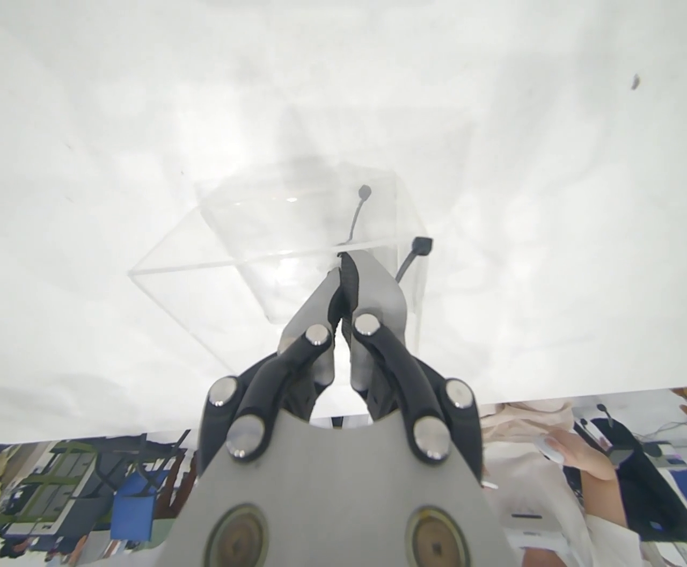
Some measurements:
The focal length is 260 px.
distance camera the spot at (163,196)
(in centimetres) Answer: Approximately 10.0 cm
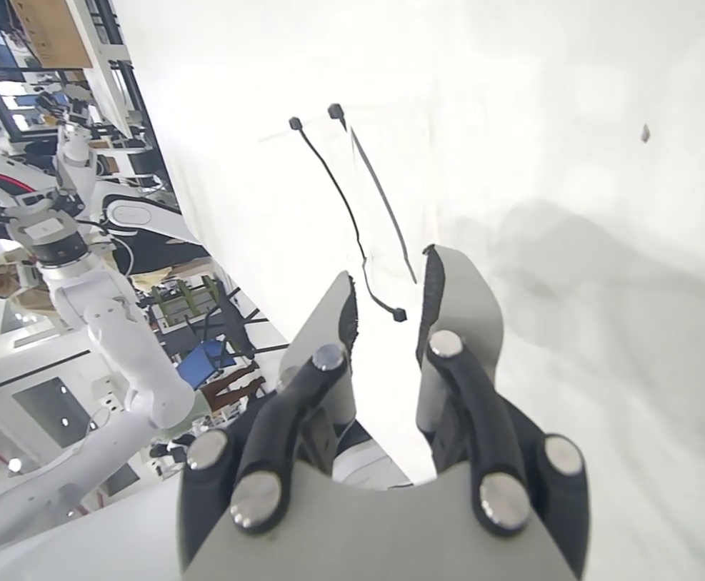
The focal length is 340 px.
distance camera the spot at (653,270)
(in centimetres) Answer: Approximately 8.8 cm
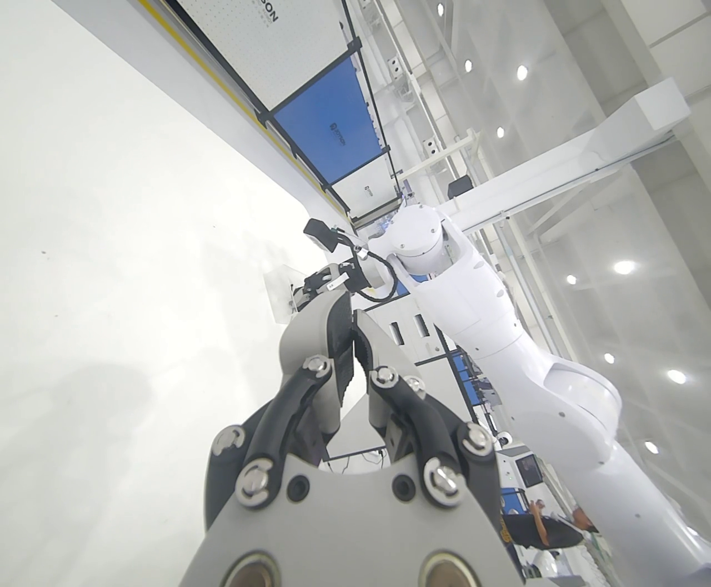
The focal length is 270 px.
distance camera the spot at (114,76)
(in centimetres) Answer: Approximately 29.1 cm
